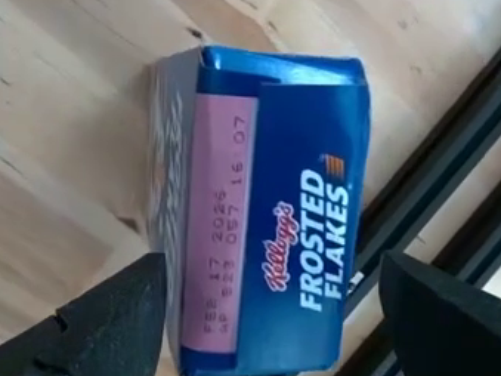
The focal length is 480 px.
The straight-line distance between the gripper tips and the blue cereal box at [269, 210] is 0.018 metres.
